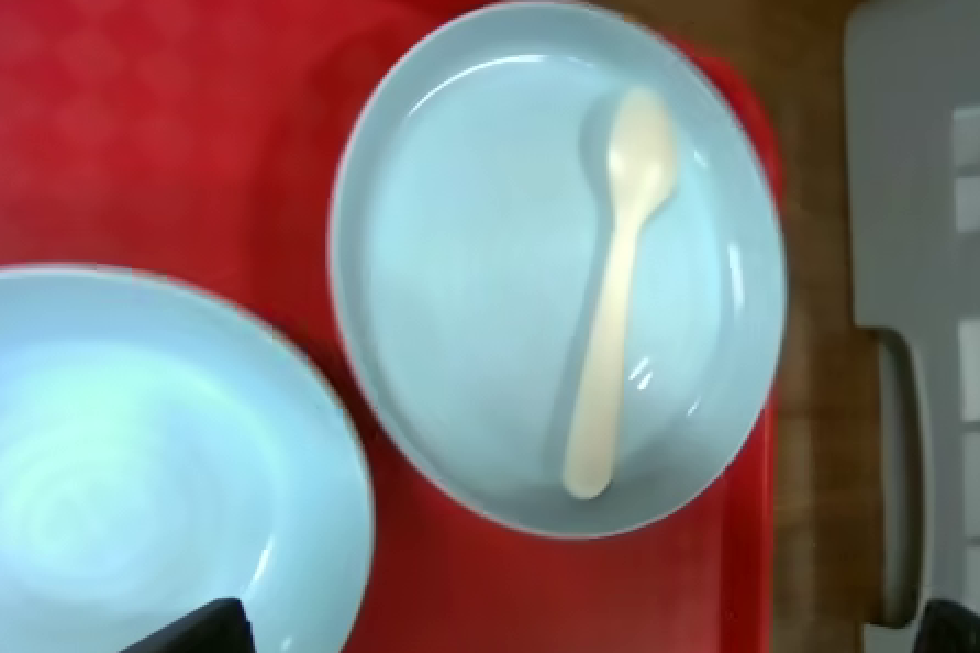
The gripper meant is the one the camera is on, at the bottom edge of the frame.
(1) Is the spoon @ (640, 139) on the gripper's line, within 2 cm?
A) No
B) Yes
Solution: A
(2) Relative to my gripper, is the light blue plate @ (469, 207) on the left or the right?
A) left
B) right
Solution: A
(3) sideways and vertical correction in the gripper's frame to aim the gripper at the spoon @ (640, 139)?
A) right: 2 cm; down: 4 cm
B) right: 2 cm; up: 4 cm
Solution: B
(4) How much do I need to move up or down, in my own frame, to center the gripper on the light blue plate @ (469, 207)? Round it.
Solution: up: 2 cm
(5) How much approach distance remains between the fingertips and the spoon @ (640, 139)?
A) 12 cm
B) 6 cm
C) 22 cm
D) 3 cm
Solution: C
